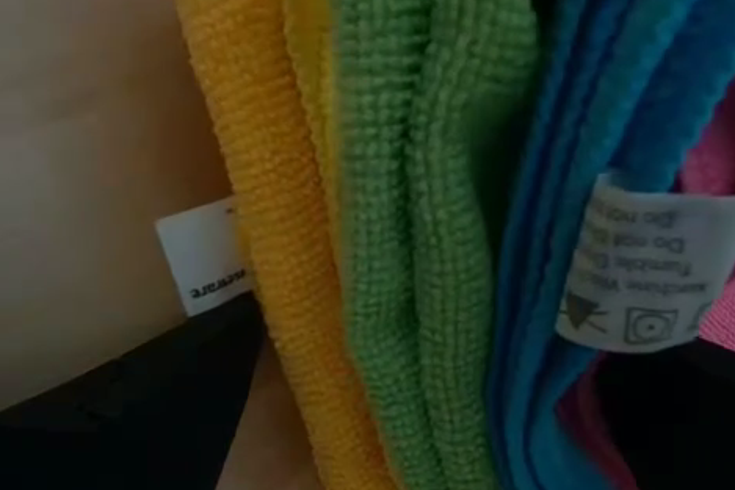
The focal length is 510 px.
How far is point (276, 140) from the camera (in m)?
0.079
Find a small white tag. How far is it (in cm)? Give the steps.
Pixel: (663, 240)
Endpoints: (580, 235), (727, 276)
Size in pixels = √((727 − 580)² + (276 − 235)²) = 153 px
Actual size ≈ 2.0 cm
Depth = focal length × actual size ÷ size in pixels = 510 × 2.0 ÷ 153 = 6.7 cm
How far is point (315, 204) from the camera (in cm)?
8.3
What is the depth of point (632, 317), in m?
0.066
